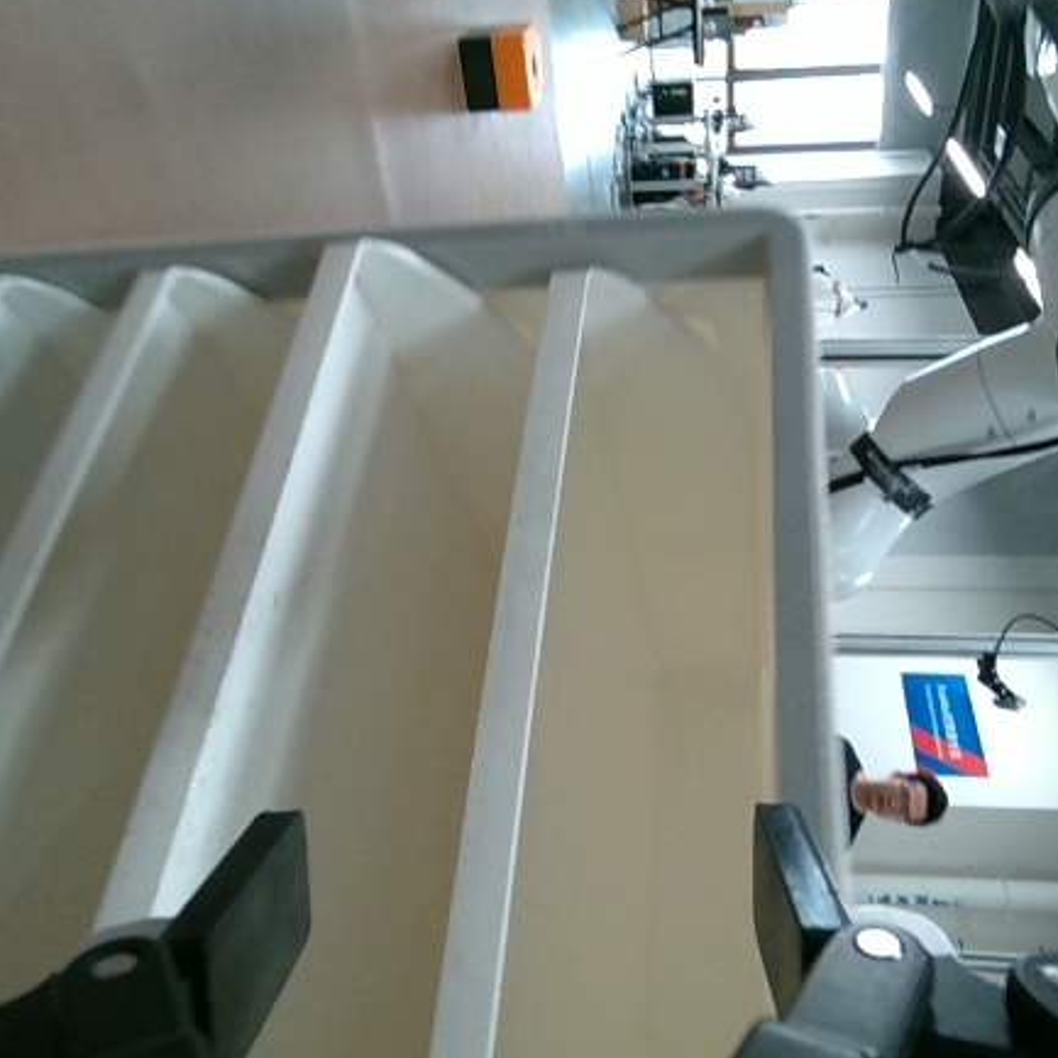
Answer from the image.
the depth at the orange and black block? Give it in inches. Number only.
35.7
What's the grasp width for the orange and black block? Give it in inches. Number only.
3.0
